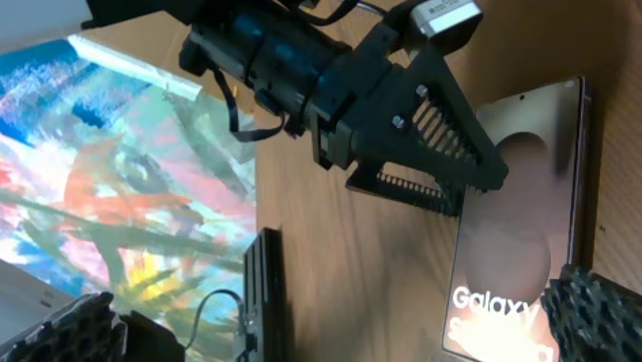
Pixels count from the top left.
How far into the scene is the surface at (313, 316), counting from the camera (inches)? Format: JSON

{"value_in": 16.7}

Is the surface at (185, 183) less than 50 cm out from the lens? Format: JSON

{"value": false}

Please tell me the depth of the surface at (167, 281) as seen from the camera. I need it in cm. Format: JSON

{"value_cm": 123.1}

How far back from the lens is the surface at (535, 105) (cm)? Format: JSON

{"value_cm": 26.0}

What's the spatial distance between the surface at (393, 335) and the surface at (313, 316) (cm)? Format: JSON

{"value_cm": 12.0}

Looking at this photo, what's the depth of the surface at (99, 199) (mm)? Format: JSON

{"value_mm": 1004}

